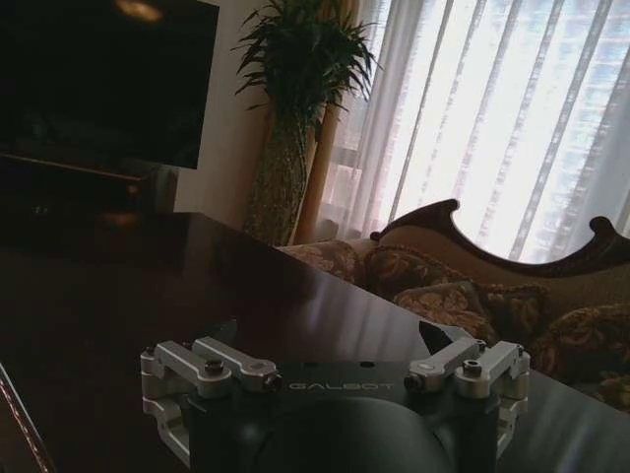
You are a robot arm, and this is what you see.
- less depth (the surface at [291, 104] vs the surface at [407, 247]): surface at [407, 247]
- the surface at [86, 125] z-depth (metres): 2.15
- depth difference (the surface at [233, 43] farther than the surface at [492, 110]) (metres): 0.41
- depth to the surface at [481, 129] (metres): 2.14
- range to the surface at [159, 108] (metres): 2.21
